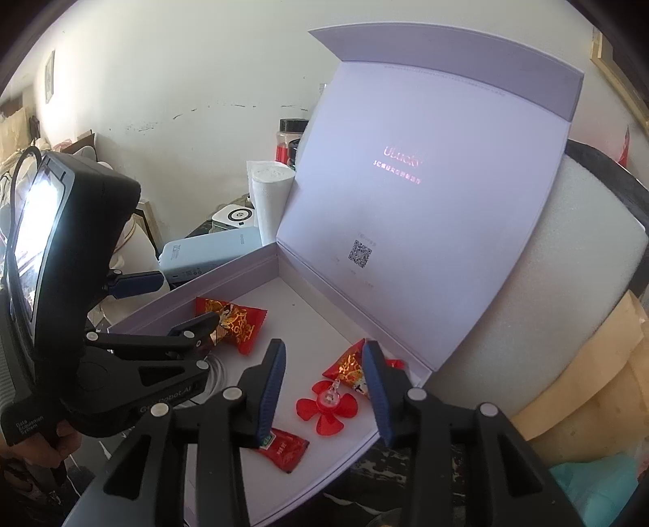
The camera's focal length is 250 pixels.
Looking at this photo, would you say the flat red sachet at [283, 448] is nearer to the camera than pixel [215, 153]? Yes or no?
Yes

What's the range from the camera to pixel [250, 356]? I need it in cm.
23.9

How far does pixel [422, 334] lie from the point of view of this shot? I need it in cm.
18.4

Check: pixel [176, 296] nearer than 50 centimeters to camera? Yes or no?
Yes

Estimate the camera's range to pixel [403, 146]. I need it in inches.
6.5

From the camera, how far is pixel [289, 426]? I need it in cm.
19.2

